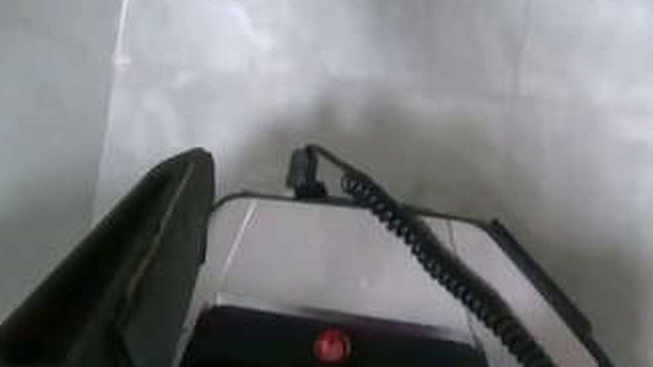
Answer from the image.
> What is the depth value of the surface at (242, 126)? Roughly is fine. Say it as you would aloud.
ninety-two centimetres
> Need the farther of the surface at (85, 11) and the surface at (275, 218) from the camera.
the surface at (85, 11)
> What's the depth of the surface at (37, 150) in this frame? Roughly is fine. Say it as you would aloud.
ninety-two centimetres
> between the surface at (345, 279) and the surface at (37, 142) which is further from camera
the surface at (37, 142)
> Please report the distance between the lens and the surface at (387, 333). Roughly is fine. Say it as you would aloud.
fifty-six centimetres
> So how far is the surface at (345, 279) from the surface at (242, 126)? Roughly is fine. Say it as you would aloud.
forty centimetres
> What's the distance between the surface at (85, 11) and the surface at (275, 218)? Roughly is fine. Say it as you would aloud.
fifty-one centimetres
